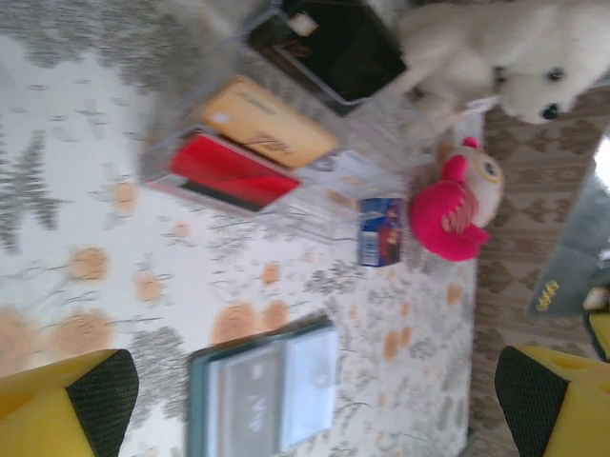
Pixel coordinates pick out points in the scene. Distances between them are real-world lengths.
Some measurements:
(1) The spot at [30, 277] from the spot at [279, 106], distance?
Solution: 15.4 centimeters
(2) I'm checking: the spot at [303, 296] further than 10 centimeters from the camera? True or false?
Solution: true
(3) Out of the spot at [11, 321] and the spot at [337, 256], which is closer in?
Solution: the spot at [11, 321]
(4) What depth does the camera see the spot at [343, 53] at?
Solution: 20.8 centimeters
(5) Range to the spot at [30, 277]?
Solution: 18.0 centimeters
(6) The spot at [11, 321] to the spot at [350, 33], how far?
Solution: 22.2 centimeters
